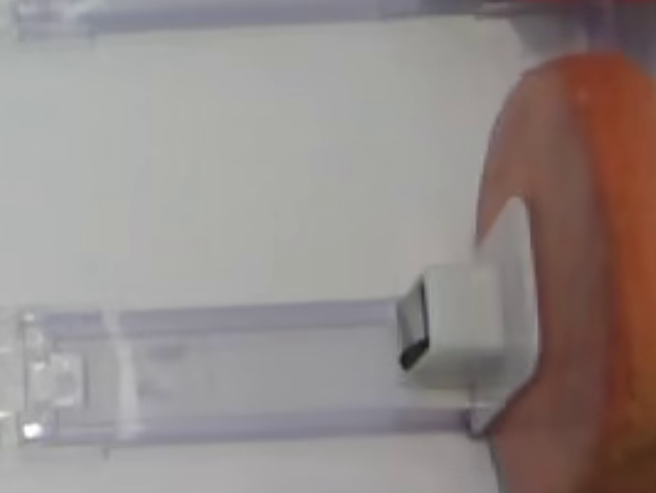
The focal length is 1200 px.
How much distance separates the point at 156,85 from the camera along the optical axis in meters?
0.323

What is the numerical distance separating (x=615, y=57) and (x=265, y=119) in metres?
0.107

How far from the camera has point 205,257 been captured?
0.308 m

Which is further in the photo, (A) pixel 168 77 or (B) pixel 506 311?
(A) pixel 168 77

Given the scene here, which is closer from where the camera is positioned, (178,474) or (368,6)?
(178,474)

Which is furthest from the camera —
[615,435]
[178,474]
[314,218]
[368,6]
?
[368,6]

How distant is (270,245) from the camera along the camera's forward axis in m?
0.311

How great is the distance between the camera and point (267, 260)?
1.017ft

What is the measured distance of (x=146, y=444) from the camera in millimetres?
289

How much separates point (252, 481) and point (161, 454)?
0.023 meters

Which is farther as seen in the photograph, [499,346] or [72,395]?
[72,395]

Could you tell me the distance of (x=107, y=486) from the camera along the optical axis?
285 millimetres

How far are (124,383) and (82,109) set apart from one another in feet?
0.250

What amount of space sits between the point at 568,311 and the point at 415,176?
0.096 meters

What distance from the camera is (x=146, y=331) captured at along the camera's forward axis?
0.299m

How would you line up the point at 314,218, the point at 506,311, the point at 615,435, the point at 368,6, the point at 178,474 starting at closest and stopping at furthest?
1. the point at 615,435
2. the point at 506,311
3. the point at 178,474
4. the point at 314,218
5. the point at 368,6

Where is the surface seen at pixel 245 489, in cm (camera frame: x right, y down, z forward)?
(-2.0, 5.8, 28.8)

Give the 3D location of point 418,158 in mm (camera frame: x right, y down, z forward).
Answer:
(23, -23, 325)

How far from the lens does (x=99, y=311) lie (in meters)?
0.299

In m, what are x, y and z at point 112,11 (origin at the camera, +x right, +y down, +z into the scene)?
(-0.059, -0.065, 0.329)

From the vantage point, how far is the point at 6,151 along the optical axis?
0.312 m

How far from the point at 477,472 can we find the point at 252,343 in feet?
0.203
